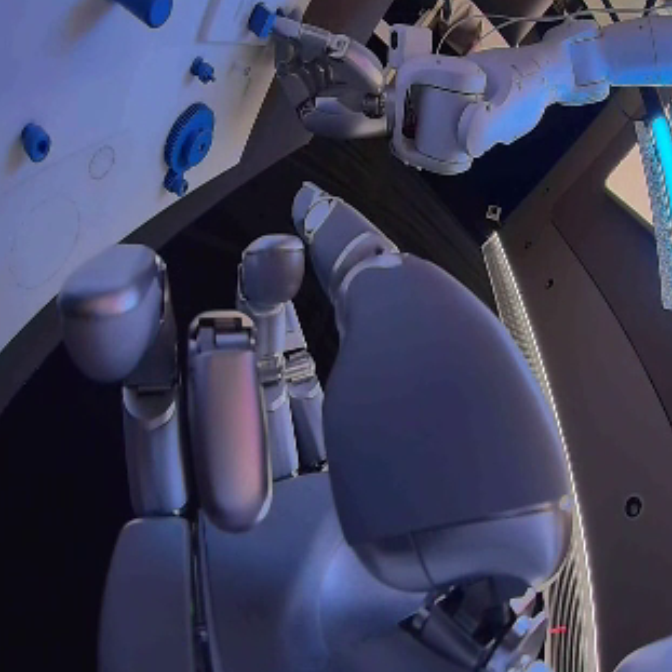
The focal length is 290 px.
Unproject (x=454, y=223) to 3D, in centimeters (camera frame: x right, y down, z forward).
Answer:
(106.7, -79.5, 240.1)

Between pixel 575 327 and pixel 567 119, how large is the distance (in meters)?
1.827

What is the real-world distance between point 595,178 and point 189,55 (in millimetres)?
2820

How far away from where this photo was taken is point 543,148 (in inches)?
83.53

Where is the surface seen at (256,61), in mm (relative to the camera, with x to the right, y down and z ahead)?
(-94, -245, 264)

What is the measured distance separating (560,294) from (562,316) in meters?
0.158

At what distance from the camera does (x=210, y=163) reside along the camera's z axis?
0.339 metres

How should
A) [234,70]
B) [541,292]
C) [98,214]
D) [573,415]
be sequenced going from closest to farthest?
[98,214] < [234,70] < [573,415] < [541,292]

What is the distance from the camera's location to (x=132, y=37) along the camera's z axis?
0.118m

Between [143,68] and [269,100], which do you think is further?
[269,100]

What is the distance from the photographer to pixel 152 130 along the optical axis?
196 millimetres

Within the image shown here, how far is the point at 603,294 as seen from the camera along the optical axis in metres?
1.337

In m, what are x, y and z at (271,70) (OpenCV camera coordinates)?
(-0.087, -0.270, 0.306)

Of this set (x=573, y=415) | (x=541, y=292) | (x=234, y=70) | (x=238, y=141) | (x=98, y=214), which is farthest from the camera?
(x=541, y=292)

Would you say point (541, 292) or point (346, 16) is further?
point (541, 292)

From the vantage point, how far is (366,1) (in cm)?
39.7

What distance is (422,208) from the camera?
2119 millimetres

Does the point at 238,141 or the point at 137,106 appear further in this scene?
the point at 238,141

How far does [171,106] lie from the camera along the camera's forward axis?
199 millimetres

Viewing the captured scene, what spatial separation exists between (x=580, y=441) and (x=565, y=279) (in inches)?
37.76

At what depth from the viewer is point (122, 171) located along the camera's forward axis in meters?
0.192

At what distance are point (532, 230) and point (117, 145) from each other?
277.0 centimetres

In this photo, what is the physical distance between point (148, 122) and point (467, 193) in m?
2.853
